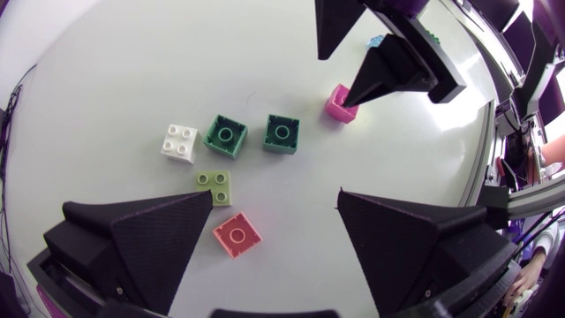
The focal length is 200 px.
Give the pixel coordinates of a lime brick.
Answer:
(214, 186)

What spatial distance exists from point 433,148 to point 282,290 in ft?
0.897

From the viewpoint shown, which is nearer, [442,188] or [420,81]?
[420,81]

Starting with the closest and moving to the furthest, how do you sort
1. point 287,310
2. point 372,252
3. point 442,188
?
point 372,252 → point 287,310 → point 442,188

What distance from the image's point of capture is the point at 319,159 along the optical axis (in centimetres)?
20.5

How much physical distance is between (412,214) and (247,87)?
20.8 cm

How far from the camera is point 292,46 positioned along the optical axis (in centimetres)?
25.3

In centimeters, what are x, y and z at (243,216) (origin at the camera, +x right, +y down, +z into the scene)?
(-2.5, 6.2, 16.0)

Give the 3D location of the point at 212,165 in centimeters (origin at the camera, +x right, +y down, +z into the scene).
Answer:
(-6.0, 2.2, 19.3)

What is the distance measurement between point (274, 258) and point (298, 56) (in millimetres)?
241

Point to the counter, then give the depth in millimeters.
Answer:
[124, 53], 230 millimeters

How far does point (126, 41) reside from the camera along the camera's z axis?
0.780 ft

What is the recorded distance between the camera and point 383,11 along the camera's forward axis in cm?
9.0

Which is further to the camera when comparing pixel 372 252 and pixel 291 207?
pixel 291 207

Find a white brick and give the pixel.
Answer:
(181, 144)

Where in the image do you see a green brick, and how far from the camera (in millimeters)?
[224, 135], 193 millimeters

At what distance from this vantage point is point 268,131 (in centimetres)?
19.7

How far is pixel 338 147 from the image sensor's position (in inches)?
8.34

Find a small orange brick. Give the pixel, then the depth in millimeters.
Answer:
(236, 234), 159 millimeters

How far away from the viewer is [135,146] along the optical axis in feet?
0.623

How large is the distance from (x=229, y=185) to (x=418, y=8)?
7.87 inches

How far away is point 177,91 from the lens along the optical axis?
215 millimetres
